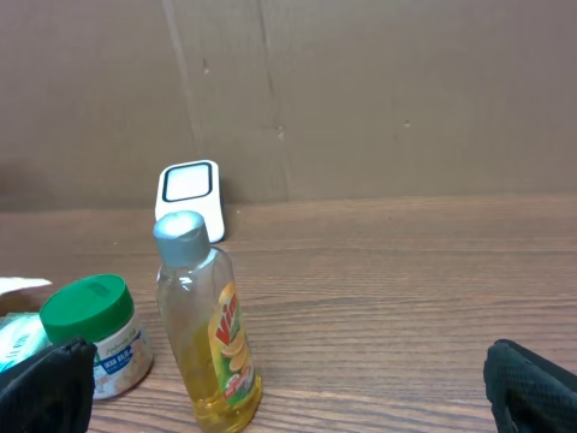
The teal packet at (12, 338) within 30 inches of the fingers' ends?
Yes
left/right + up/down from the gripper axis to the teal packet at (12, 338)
10.9 inches to the left / 7.5 inches down
